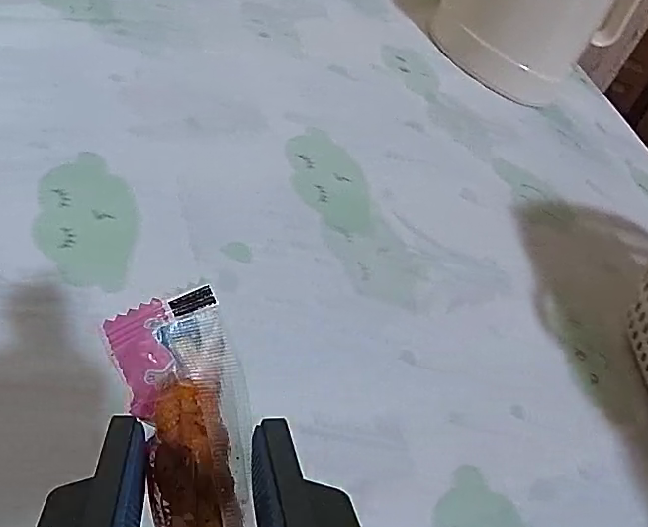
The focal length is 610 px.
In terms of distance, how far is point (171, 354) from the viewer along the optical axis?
0.401 ft

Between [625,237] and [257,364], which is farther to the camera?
[625,237]

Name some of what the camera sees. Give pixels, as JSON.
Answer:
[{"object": "clear snack packet", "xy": [194, 460]}]

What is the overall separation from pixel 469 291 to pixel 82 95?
8.26 inches

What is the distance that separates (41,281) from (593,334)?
0.894 feet

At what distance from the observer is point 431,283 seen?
0.28 meters

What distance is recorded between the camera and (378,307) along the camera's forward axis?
0.845 feet

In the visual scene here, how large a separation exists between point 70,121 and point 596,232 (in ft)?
1.06

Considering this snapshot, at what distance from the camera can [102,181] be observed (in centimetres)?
24.3

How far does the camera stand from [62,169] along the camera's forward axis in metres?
0.24

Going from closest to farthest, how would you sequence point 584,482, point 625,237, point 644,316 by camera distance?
point 584,482, point 644,316, point 625,237

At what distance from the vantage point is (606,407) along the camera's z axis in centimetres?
27.6

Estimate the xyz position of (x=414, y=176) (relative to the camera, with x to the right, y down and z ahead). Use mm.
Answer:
(50, -47, 328)

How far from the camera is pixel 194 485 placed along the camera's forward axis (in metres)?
0.11

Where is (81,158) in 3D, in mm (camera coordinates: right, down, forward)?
(-104, -46, 247)

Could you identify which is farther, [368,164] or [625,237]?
[625,237]

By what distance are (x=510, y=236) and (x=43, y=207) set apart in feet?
0.80

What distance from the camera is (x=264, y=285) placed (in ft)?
0.79
